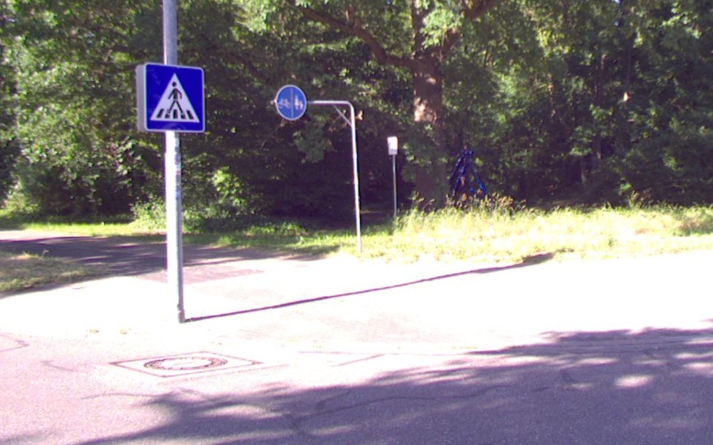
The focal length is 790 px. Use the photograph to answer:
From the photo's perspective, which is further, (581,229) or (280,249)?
(581,229)

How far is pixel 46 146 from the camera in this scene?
2648cm

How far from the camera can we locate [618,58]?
35811mm

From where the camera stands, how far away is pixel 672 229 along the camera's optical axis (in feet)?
61.4

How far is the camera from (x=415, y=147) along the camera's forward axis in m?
21.4

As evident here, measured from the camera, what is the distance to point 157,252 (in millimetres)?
17507

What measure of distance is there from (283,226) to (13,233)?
369 inches

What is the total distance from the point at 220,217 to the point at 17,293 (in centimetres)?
1084

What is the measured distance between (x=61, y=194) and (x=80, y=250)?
37.6 feet

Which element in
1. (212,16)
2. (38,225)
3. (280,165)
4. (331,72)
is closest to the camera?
(212,16)

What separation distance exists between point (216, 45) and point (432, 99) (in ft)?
22.5

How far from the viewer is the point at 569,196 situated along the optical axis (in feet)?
138

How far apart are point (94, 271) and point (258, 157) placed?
8300 millimetres

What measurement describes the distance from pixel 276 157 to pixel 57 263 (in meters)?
7.46

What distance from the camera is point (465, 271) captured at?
1285cm

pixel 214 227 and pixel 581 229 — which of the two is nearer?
pixel 581 229

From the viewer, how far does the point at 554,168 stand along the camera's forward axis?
42.2 m

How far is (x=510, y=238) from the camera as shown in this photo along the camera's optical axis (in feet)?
57.0

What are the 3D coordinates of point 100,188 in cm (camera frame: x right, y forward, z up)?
(-966, 3044, 128)

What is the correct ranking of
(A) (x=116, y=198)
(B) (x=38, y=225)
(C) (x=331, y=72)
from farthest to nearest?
(A) (x=116, y=198)
(B) (x=38, y=225)
(C) (x=331, y=72)

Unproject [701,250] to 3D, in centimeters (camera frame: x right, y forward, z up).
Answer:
(663, 1475, -53)

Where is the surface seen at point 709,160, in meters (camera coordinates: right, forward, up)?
(12.12, 26.18, 2.07)

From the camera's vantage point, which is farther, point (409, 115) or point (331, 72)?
point (409, 115)
